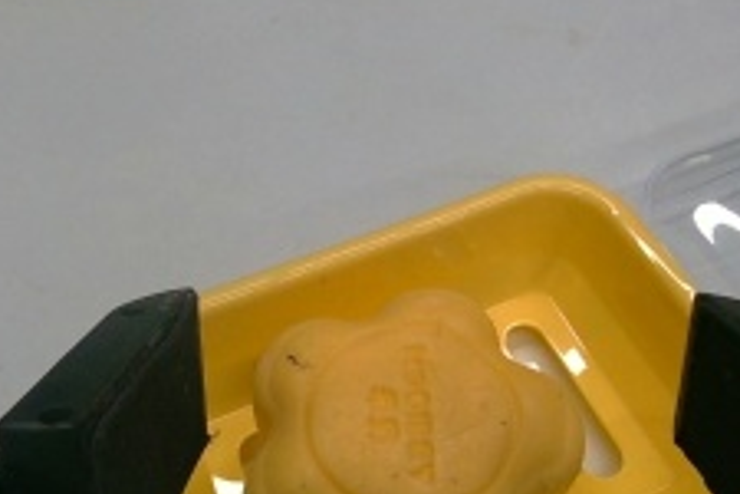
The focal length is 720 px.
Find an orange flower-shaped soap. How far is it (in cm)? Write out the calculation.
Pixel: (416, 452)
Opposite edges: (257, 416), (573, 479)
Size in pixels = √((573 - 257)² + (479 - 416)²) = 322 px
Real size ≈ 5.9 cm
Distance from the camera = focal length · real size / size in pixels = 720 · 5.9 / 322 = 13.2 cm
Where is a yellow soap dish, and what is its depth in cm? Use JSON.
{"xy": [593, 232], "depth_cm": 17.1}
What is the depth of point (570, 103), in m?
0.239
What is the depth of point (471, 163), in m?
0.225
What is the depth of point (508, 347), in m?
0.180
